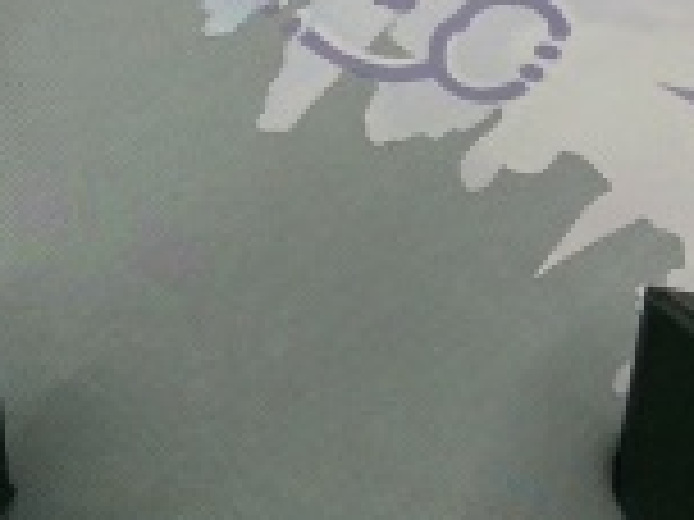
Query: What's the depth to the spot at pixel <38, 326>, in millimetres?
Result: 127 mm
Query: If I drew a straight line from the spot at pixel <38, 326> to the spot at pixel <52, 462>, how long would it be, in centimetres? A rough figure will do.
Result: 2 cm
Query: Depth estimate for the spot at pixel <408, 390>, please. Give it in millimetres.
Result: 131 mm
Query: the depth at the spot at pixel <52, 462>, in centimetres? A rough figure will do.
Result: 12 cm
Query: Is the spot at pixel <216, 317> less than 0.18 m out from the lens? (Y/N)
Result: Y
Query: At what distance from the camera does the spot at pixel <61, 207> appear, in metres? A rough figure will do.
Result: 0.14 m
